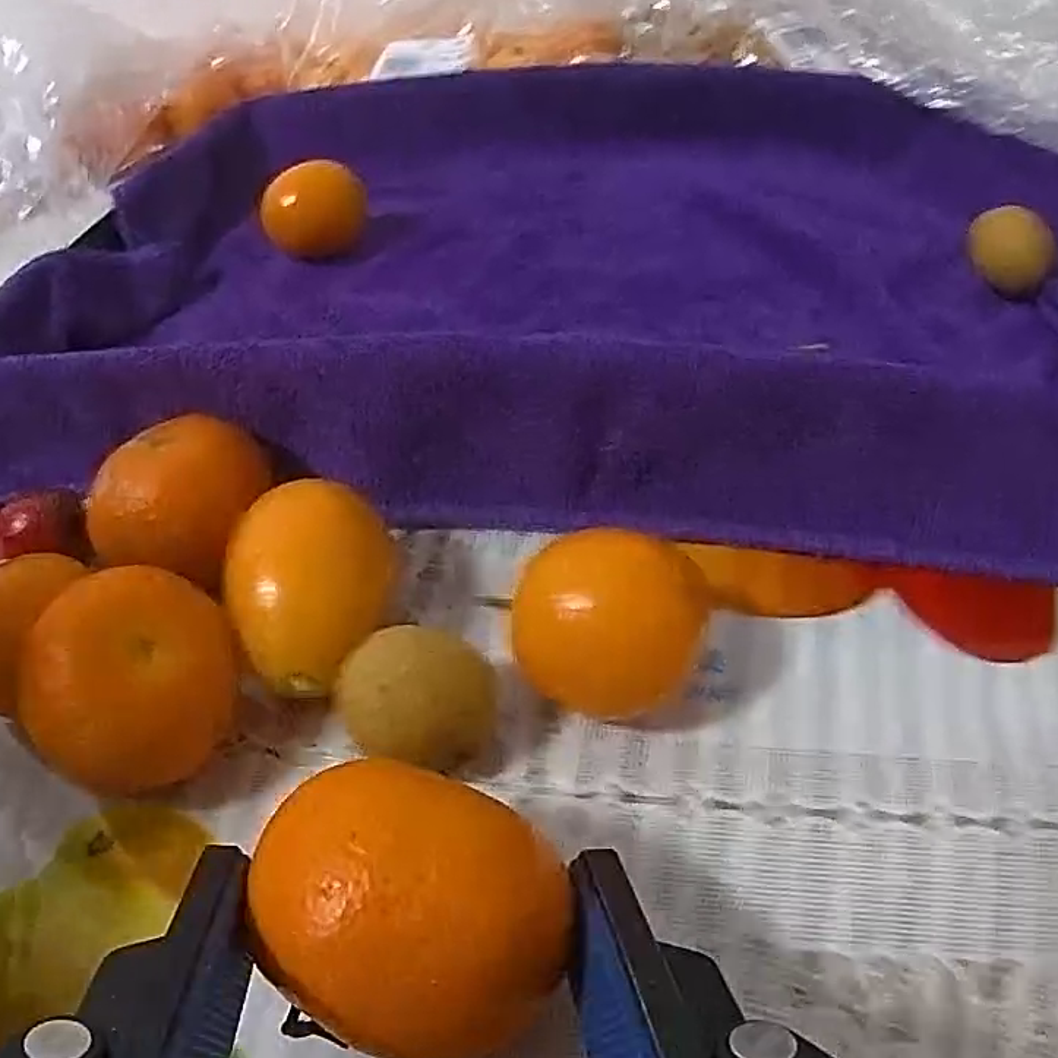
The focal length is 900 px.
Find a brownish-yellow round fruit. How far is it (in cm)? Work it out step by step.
Pixel: (411, 692)
Opposite edges: (338, 678), (496, 712)
Span in pixels = √((496 − 338)² + (712 − 678)²) = 162 px
Real span ≈ 2.6 cm
Depth = focal length × real span / span in pixels = 900 × 2.6 / 162 = 14.4 cm
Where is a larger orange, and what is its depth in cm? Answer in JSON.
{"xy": [404, 903], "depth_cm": 9.9}
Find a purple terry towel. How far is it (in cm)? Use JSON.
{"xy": [688, 303], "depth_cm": 22.1}
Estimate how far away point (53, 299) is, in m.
0.253
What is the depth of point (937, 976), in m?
0.110
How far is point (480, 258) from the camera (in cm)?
25.8
